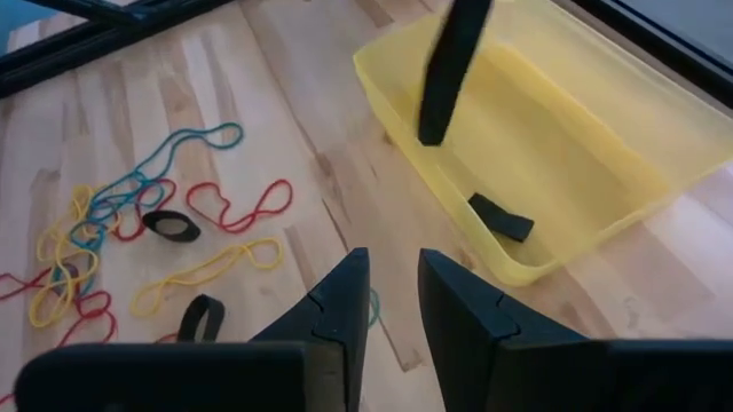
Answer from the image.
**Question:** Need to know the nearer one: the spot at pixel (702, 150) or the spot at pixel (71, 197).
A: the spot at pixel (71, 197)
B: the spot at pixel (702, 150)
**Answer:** B

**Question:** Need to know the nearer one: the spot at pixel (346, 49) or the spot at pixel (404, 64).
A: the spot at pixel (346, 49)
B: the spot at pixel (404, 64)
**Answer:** B

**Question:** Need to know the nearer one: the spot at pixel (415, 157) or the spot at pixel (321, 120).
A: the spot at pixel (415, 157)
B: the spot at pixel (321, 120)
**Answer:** A

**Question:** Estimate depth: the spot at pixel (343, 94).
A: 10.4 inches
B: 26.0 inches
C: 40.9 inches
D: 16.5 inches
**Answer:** D

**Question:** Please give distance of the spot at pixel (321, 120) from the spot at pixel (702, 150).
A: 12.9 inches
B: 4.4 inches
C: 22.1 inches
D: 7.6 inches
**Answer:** A

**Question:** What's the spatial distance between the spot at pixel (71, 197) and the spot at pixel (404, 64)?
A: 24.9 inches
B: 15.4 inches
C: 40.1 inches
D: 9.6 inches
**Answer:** B

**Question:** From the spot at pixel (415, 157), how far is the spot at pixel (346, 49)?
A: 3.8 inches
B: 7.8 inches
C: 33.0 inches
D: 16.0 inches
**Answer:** B

